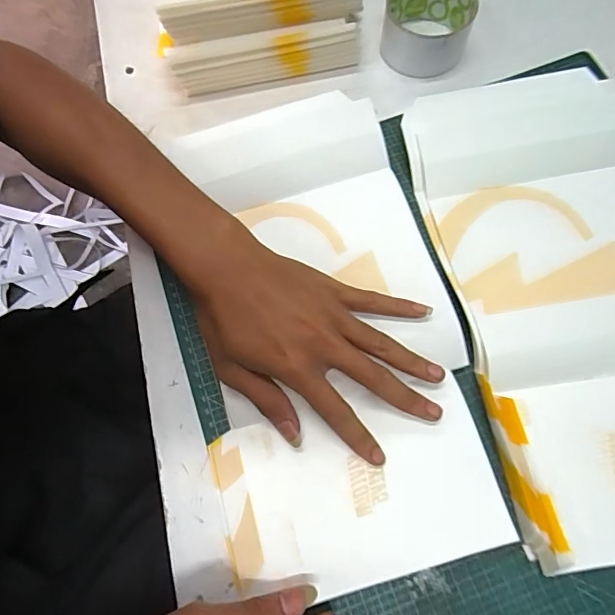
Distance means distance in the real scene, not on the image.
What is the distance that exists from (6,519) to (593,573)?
0.431 meters

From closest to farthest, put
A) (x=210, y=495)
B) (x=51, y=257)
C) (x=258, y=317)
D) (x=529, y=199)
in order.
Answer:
(x=258, y=317) → (x=210, y=495) → (x=529, y=199) → (x=51, y=257)

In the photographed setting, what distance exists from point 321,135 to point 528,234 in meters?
0.185

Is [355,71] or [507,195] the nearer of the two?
[507,195]

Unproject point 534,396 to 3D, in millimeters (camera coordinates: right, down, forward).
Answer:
(161, 63, 327)

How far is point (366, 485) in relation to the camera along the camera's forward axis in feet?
0.996

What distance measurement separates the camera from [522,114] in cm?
38.9

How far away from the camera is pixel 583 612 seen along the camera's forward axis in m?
0.291

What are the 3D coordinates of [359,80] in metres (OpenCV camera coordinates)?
(0.052, -0.228, 0.444)

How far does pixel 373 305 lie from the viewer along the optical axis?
31.6cm

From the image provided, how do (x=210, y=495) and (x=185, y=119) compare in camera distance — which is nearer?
(x=210, y=495)

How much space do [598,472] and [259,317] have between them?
0.828 feet

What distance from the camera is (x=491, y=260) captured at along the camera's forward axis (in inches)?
14.14

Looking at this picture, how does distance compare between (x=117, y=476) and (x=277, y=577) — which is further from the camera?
(x=117, y=476)

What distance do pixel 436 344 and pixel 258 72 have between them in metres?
0.307

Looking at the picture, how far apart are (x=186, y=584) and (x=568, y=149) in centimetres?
44.9

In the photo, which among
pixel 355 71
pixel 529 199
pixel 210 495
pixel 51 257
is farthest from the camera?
pixel 51 257

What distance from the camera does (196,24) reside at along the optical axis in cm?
38.7

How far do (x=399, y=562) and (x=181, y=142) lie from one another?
347 millimetres

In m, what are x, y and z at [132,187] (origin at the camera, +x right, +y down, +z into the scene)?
(-0.117, -0.080, 0.291)

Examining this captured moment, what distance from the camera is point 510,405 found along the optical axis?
0.315 metres

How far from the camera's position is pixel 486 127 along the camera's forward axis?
0.390m

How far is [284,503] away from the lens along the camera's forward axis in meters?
0.304
